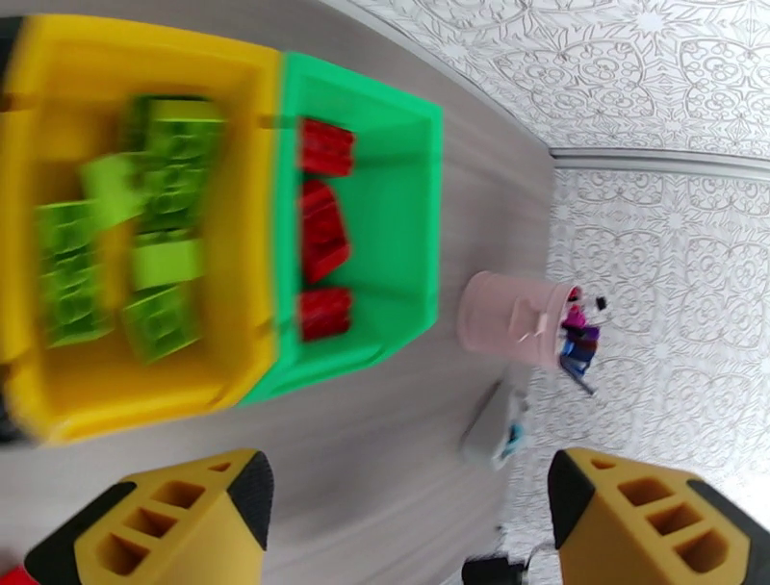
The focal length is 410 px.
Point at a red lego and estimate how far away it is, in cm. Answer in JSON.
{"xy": [324, 241], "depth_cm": 25.7}
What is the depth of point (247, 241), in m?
0.157
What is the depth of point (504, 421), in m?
0.484
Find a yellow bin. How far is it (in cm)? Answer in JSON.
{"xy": [81, 405], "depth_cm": 12.8}
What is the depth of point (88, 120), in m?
0.143
